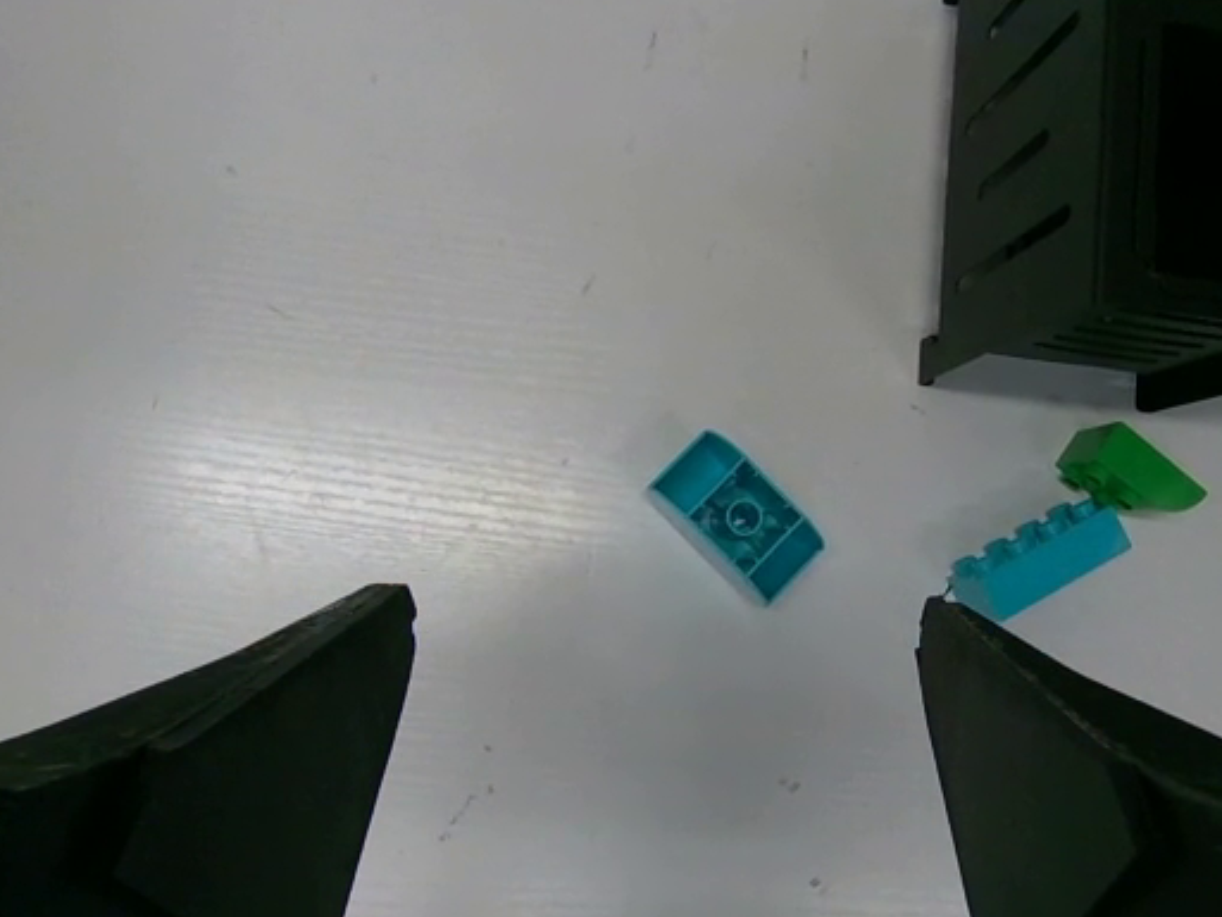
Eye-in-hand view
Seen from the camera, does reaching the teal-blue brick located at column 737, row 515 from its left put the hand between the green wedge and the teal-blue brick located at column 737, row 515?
No.
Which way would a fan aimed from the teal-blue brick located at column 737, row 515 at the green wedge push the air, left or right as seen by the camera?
Right.
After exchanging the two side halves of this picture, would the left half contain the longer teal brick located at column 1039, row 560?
Yes.
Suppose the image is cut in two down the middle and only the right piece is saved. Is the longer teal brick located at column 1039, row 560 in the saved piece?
Yes.
